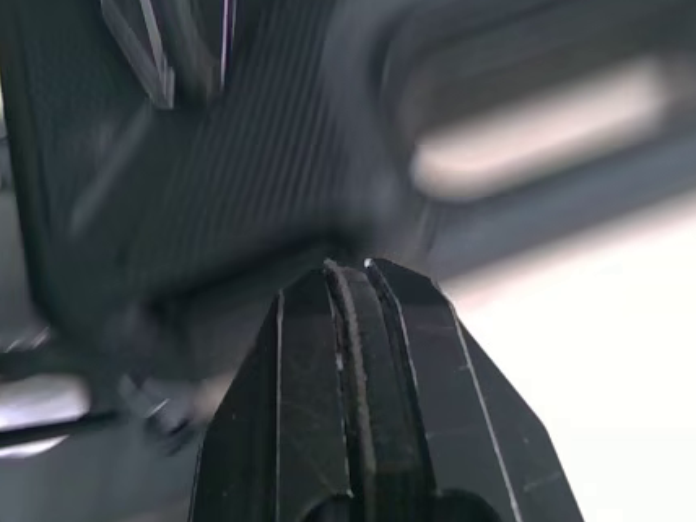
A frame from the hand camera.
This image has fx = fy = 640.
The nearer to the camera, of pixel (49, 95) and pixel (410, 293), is pixel (410, 293).
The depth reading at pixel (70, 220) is 11.0 cm.
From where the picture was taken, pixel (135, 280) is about 10.8 cm away.
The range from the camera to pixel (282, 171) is 10.2 cm.
